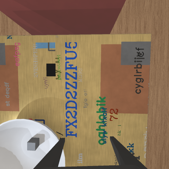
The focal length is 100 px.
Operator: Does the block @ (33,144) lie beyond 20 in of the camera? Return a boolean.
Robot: False
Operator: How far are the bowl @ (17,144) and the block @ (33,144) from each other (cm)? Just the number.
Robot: 5.7
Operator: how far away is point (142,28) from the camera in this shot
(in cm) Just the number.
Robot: 89.0
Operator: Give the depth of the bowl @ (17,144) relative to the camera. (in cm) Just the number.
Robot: 25.2
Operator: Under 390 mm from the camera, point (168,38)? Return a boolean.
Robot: False
